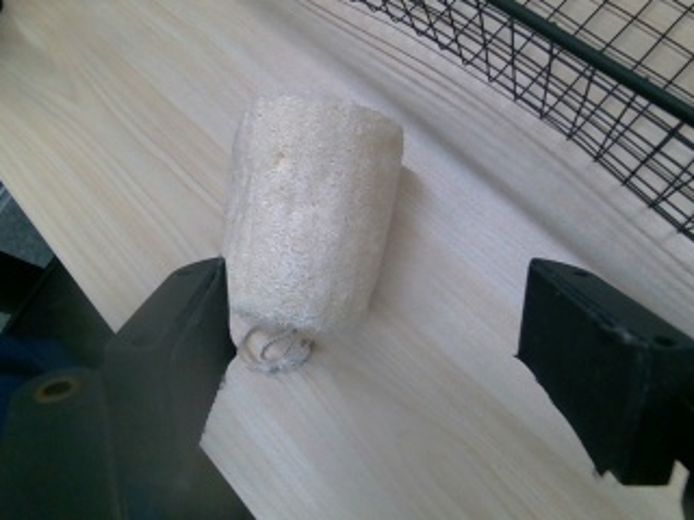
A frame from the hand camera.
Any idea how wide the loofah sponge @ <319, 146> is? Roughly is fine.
6 cm
